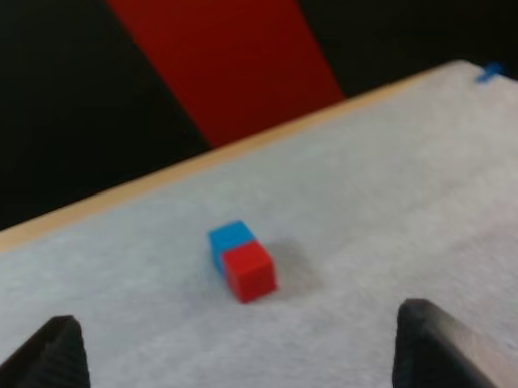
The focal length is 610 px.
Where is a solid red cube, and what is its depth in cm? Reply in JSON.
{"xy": [249, 266], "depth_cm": 58.2}
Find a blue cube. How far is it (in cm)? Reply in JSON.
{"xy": [233, 235], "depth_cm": 62.6}
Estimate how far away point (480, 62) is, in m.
1.402
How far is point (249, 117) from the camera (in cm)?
122.9
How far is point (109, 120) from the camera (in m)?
1.113
